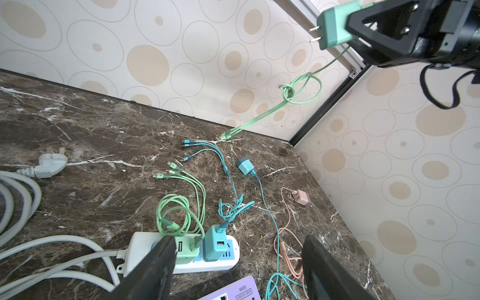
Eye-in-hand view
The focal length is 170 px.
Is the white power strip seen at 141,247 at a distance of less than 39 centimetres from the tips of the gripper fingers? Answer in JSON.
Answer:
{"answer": true}
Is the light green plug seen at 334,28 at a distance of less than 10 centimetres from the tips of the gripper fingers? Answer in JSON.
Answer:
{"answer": false}
